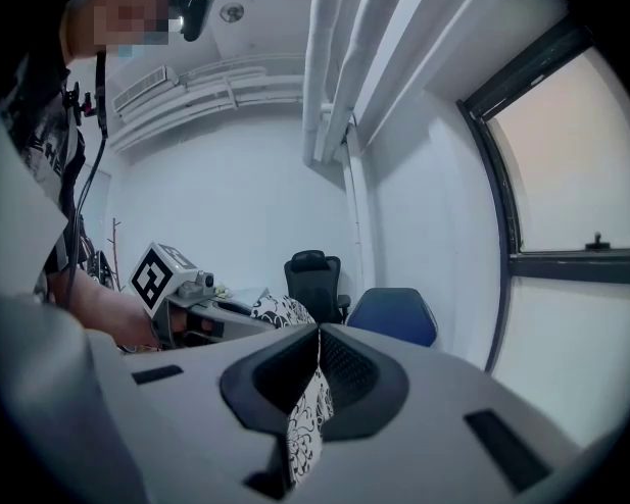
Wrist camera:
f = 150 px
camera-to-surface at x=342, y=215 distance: 5.1 feet
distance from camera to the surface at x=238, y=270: 4.9 feet
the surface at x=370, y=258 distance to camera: 3.4 feet
